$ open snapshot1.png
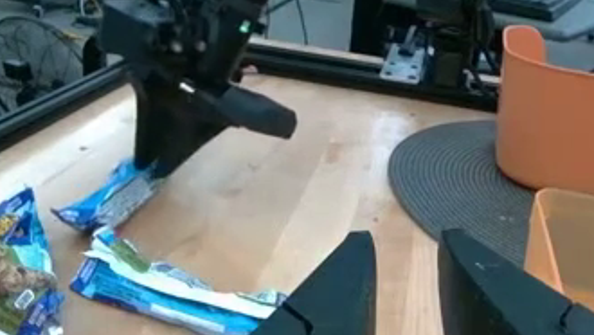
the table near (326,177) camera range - 505 millimeters
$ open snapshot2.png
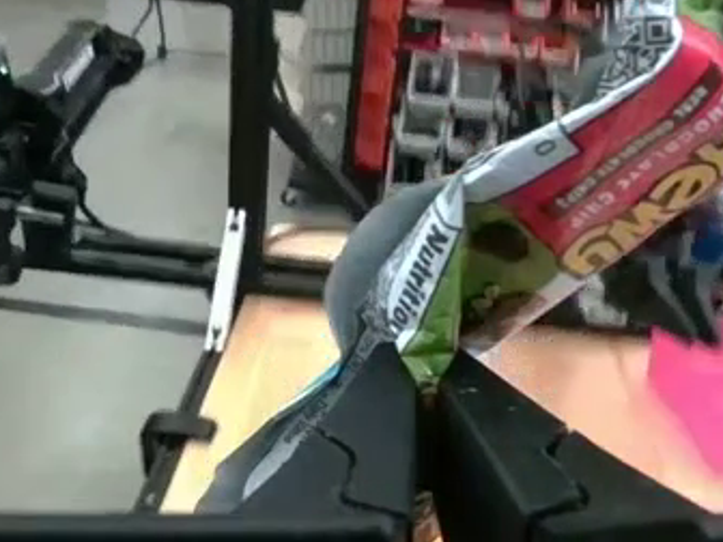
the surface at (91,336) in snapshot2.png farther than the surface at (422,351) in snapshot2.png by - 2192 millimeters
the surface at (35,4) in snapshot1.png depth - 3682 millimeters
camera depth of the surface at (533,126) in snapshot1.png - 479 millimeters
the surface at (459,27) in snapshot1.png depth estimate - 678 millimeters
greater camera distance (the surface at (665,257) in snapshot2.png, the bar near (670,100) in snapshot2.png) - The surface at (665,257) in snapshot2.png
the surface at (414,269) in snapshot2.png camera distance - 97 millimeters
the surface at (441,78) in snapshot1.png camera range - 712 millimeters
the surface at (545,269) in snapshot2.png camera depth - 102 millimeters
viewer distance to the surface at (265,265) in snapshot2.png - 892 millimeters
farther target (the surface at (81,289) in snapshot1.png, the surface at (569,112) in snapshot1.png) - The surface at (569,112) in snapshot1.png
